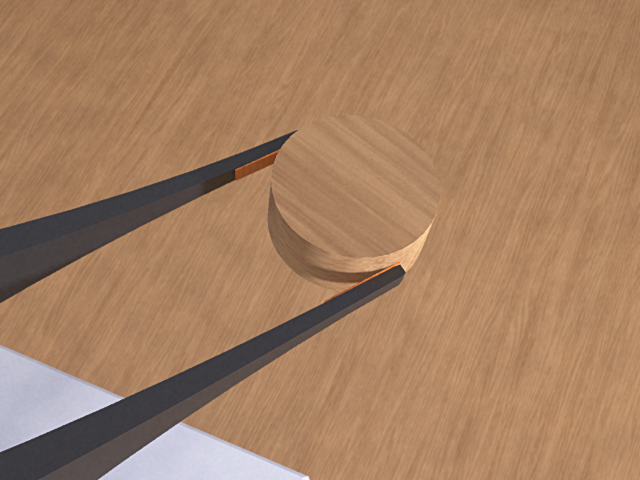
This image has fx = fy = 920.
Between the point at (264, 247) and the cylinder at (350, 200), the more distant from the lens is the point at (264, 247).
In the real scene, the point at (439, 261) and the cylinder at (350, 200) are separated by 1133 millimetres, point to point.
When the point at (169, 381) and the point at (316, 300) are compared by camera distance, the farther is the point at (316, 300).
The distance from the camera to the point at (439, 261) is 1372 millimetres.
Along the camera's viewing axis, the point at (163, 403) is 222 millimetres out.
The distance from the camera to the point at (283, 334) is 238 millimetres.
